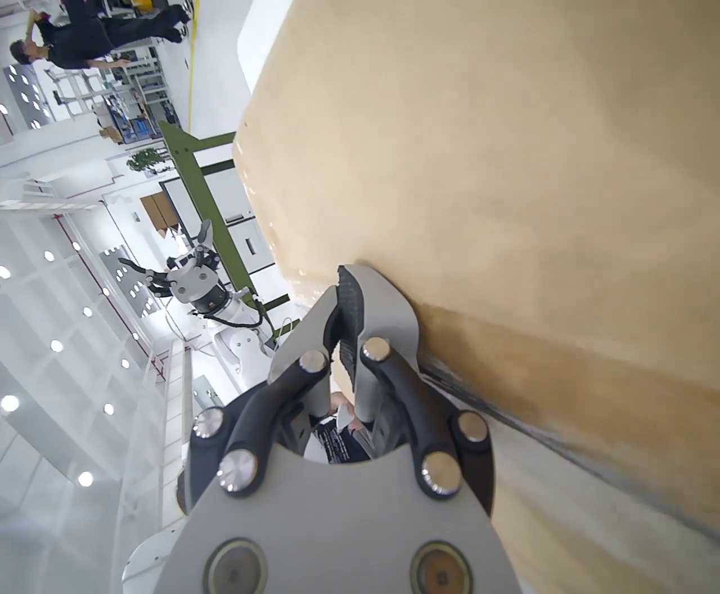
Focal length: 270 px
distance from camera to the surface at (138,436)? 15.8ft
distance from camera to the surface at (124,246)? 18.3ft
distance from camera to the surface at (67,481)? 11.1ft
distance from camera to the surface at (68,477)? 11.2ft
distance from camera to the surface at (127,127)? 15.3ft
